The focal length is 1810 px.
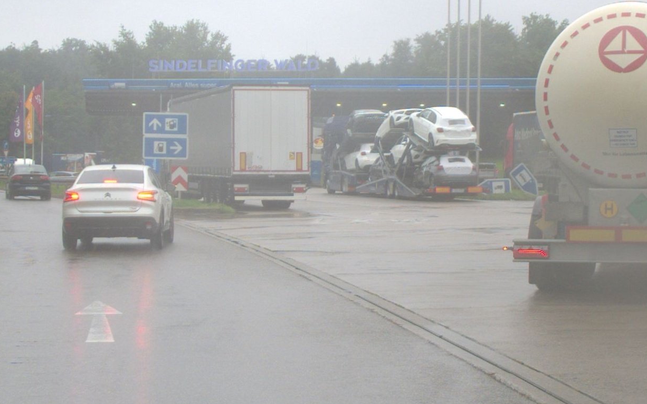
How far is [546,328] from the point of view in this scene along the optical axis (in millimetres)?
16776

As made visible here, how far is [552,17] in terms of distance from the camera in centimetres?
2005

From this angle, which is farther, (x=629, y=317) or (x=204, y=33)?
(x=204, y=33)

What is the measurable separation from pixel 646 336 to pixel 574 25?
16.5 feet

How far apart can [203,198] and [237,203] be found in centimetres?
246

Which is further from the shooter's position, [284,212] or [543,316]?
[284,212]

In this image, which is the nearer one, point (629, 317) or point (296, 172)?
point (629, 317)

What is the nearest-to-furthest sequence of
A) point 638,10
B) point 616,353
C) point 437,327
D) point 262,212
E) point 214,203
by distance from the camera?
point 616,353 < point 437,327 < point 638,10 < point 214,203 < point 262,212

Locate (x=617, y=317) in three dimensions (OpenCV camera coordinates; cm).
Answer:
(288, 113, 1792)

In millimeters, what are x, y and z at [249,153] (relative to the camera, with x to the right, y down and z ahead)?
(-2339, -1525, 56940)

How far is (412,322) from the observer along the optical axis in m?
17.5

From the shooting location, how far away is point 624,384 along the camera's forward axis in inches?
499

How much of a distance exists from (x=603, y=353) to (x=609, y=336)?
5.39 feet

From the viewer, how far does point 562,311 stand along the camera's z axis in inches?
782

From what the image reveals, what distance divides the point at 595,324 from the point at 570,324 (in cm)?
23

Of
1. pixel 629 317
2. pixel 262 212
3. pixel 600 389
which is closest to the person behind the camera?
pixel 600 389

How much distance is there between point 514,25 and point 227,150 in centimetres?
3746

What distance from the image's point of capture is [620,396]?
1205 centimetres

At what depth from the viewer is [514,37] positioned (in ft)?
66.0

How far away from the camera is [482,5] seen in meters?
20.2

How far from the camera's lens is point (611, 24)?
783 inches

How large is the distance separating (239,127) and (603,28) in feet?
124

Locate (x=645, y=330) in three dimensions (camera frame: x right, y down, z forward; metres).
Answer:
(2.94, 1.16, 16.62)
